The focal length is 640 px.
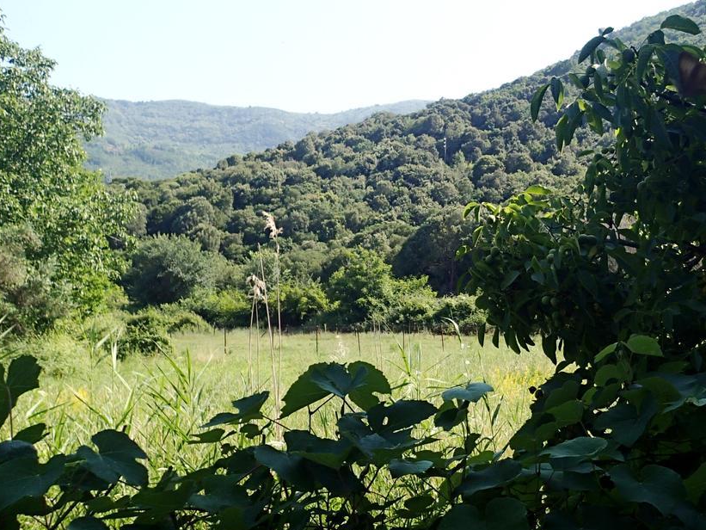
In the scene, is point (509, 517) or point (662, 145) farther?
point (662, 145)

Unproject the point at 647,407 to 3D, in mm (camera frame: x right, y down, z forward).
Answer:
(266, 129, 585)

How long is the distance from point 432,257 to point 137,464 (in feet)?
92.8

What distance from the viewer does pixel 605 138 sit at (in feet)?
82.2

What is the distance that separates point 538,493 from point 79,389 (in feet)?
11.6

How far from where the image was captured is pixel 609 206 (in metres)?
1.34

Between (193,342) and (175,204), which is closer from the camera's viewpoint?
(193,342)

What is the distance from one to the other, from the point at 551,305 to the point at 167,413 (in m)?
2.12

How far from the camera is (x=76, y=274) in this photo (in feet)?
55.0

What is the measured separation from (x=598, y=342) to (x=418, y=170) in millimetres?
36117

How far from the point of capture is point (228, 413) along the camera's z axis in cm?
70

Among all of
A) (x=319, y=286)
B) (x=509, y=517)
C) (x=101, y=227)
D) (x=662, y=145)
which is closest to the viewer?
(x=509, y=517)

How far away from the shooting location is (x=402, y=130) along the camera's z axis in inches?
1677

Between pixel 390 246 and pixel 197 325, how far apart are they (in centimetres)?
1372

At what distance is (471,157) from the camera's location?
36956mm

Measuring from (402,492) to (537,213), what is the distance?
1.00m

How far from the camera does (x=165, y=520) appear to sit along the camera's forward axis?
568 mm

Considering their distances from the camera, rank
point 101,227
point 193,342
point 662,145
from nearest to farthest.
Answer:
point 662,145 < point 193,342 < point 101,227

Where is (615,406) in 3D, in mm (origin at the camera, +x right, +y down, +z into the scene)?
(254, 137, 625)

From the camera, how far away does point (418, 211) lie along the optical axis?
110 ft

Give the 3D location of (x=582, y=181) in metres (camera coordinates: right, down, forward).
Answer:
(0.52, -0.19, 1.45)

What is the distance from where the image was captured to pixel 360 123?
46.3 m
